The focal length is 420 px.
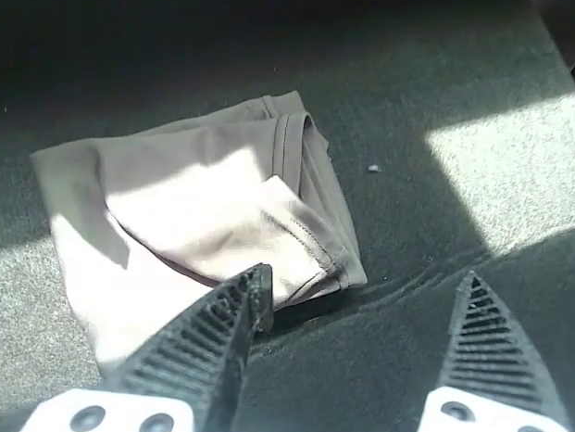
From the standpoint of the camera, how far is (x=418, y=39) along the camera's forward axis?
344 millimetres

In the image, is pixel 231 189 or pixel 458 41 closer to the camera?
pixel 231 189

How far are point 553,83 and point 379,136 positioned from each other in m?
0.165

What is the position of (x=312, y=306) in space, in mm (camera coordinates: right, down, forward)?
(17, 62, 287)

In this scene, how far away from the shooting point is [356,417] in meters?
0.271

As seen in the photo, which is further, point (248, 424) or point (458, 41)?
point (458, 41)

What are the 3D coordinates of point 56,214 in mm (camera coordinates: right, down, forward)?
(-145, -1, 268)

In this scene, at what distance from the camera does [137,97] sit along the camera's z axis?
30.4 cm

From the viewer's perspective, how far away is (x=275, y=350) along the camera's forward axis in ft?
0.903

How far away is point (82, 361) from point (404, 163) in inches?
10.16

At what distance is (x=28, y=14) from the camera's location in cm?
30.8

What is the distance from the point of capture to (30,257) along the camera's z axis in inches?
10.68

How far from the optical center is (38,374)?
0.843 ft

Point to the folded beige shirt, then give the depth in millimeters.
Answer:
(179,207), 271 millimeters

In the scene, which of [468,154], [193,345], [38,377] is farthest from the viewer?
[468,154]

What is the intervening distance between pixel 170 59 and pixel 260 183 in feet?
0.403

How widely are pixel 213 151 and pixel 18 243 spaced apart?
0.451 ft

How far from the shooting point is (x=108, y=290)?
0.266 meters
